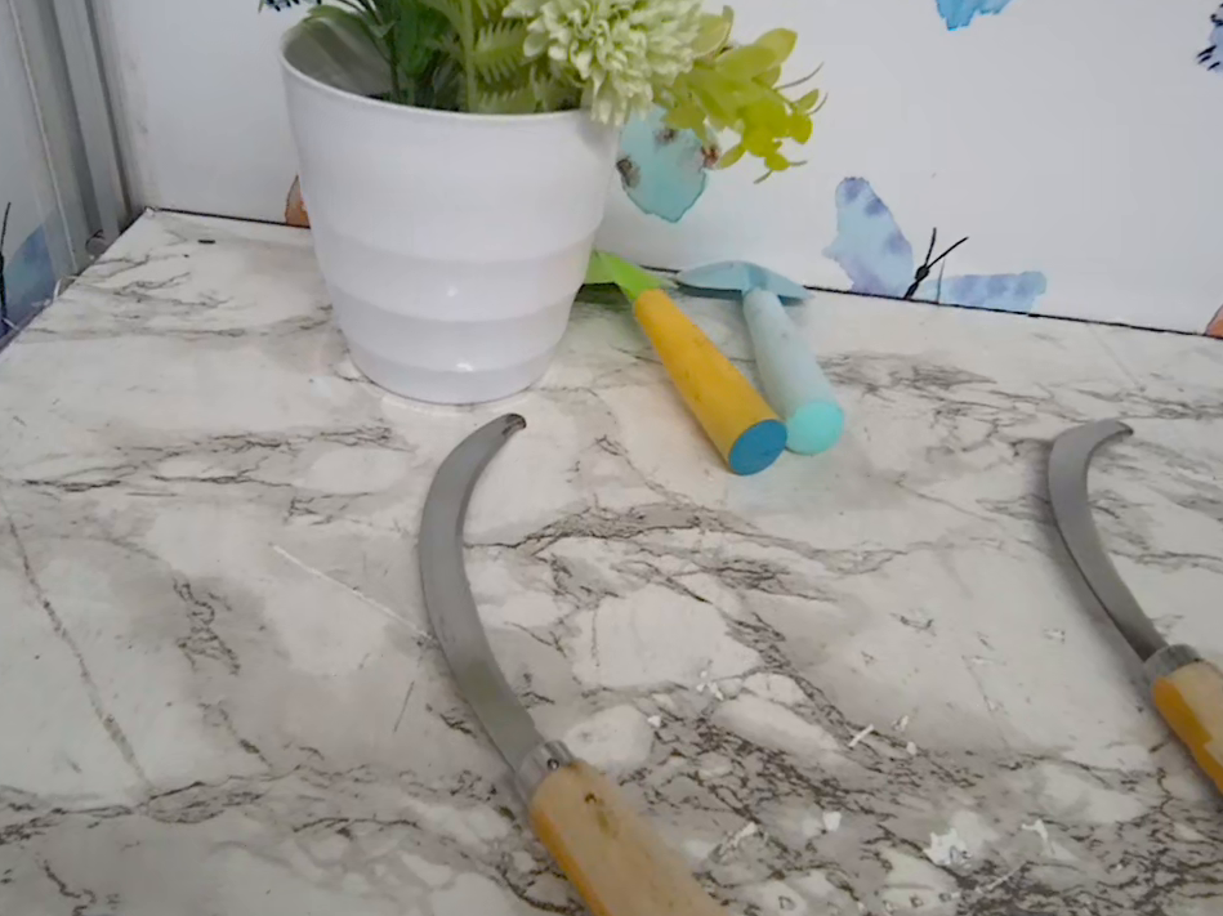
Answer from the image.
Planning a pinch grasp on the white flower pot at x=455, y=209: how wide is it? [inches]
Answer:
4.2 inches
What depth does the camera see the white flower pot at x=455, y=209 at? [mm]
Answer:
287 millimetres
